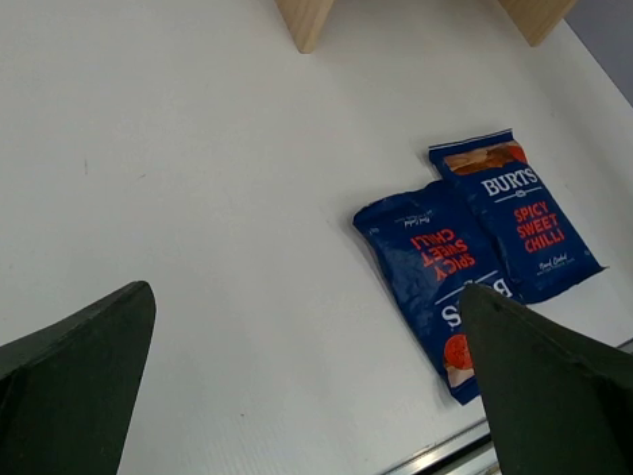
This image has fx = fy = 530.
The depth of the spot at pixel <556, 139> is 680 mm.
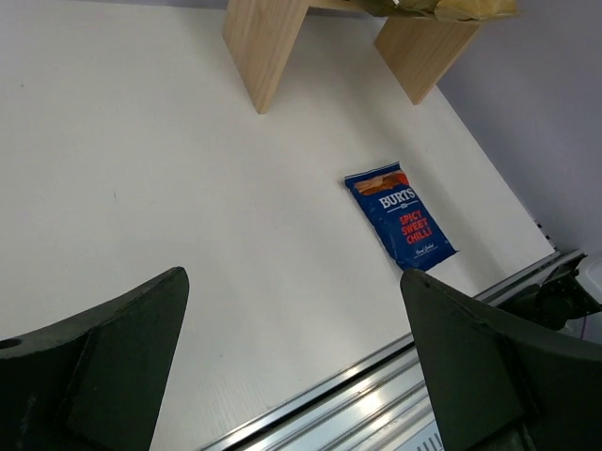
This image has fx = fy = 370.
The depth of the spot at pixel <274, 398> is 427 mm.
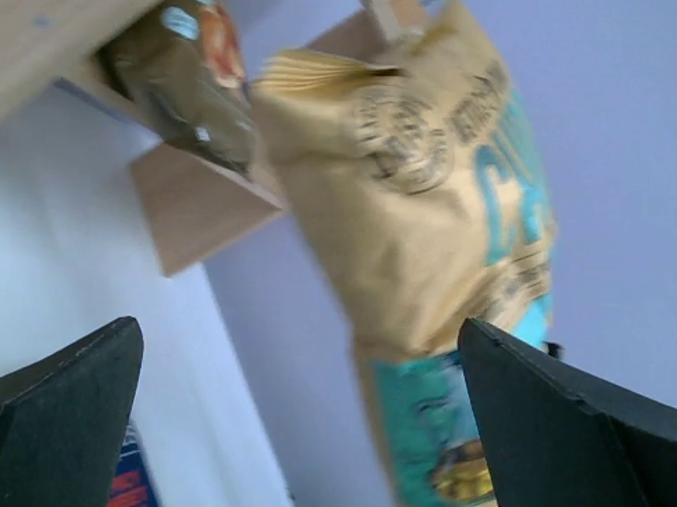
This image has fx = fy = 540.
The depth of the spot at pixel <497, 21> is 859 mm.
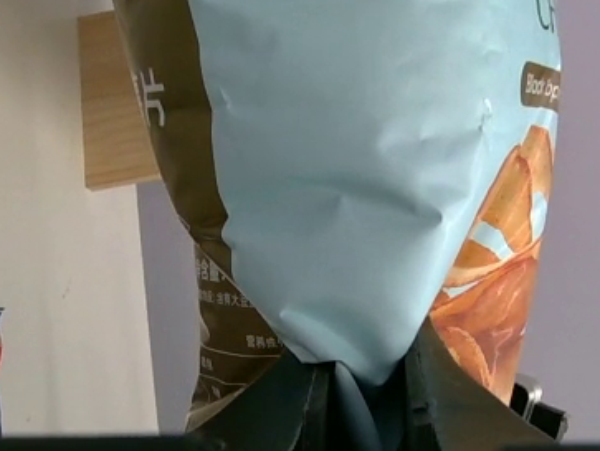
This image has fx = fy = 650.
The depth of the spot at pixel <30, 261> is 568 mm.
